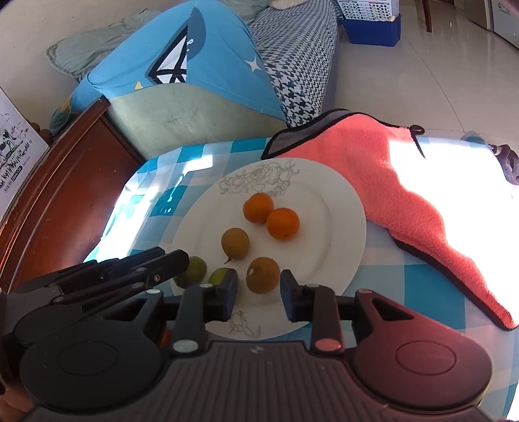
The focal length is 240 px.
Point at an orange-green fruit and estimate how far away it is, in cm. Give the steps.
Position in the image: (235, 239)
Opposite edges: (231, 228), (239, 259)
Apparent span = √((239 - 231)² + (259 - 228)²) = 32 px
Real span ≈ 3.0 cm
Distance from the camera = focal length · real span / apparent span = 240 · 3.0 / 32 = 22.5 cm
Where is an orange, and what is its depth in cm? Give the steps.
Position in the image: (283, 220)
Opposite edges: (266, 223), (299, 223)
Apparent span = 299 - 266 = 33 px
Real span ≈ 2.9 cm
Distance from the camera = focal length · real span / apparent span = 240 · 2.9 / 33 = 21.1 cm
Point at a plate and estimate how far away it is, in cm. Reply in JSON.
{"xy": [325, 251], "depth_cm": 19.9}
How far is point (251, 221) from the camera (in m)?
0.240
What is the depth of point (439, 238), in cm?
14.2
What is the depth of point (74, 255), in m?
0.335
